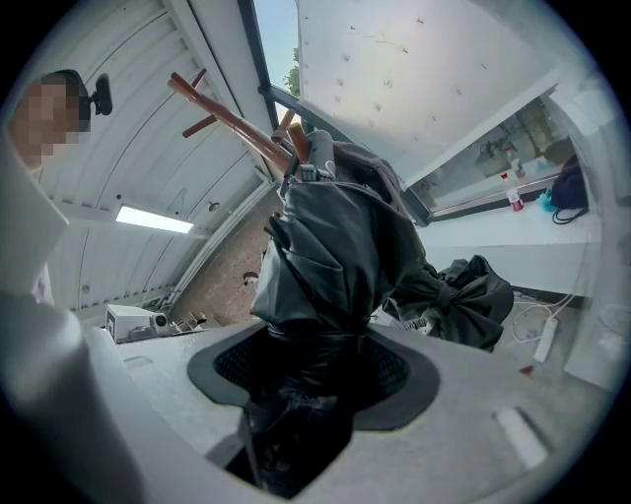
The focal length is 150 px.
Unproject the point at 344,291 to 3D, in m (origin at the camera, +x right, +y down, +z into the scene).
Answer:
(0.017, 0.023, 0.074)

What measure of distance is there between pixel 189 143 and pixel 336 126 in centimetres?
165.1

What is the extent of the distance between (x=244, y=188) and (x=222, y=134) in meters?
1.319

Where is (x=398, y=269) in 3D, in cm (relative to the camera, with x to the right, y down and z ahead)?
(5.7, 1.4, 8.9)

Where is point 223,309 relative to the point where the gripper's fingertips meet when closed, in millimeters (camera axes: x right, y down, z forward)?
(-1990, 1326, 2809)

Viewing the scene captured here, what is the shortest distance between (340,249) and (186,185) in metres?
2.512

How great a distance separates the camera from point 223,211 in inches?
108.06

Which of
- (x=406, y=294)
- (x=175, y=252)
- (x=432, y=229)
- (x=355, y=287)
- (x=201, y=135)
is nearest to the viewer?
(x=355, y=287)

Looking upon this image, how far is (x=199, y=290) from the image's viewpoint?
2.902m

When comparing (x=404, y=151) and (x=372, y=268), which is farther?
(x=404, y=151)

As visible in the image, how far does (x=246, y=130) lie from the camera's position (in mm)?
210

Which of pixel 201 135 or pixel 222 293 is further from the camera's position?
pixel 222 293

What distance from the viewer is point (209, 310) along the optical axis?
2.903m

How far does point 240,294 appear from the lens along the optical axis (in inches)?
115.63

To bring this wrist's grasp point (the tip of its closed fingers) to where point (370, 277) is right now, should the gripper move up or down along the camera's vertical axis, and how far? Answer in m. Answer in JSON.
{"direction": "up", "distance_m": 0.037}

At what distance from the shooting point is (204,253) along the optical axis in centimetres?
269.4

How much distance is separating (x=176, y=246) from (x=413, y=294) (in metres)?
3.429

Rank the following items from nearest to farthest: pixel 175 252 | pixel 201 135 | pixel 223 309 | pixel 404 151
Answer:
pixel 404 151, pixel 201 135, pixel 175 252, pixel 223 309

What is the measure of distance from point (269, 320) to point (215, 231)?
10.708 ft

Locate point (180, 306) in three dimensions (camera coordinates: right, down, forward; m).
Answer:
(-3.277, 1.459, 2.855)

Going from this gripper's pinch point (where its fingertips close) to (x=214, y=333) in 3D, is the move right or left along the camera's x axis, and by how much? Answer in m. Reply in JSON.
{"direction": "left", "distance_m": 0.047}

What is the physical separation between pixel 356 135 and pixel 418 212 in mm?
830

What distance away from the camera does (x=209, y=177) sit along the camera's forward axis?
188.1 centimetres

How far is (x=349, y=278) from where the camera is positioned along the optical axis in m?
0.076

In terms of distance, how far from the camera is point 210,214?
2.496m

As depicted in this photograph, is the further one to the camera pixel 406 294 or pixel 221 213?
pixel 221 213

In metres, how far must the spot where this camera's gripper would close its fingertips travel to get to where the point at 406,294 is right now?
0.128
